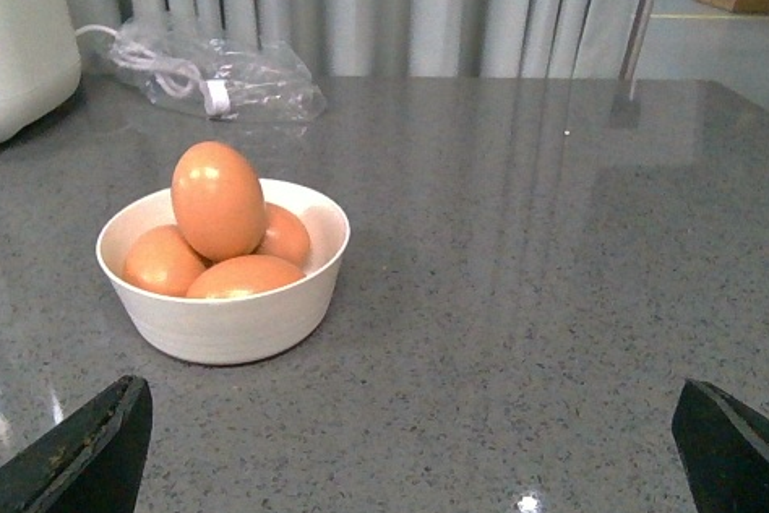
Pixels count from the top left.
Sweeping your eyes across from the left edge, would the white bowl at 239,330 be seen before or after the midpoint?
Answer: before
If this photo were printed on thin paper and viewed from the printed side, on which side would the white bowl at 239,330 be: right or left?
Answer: left
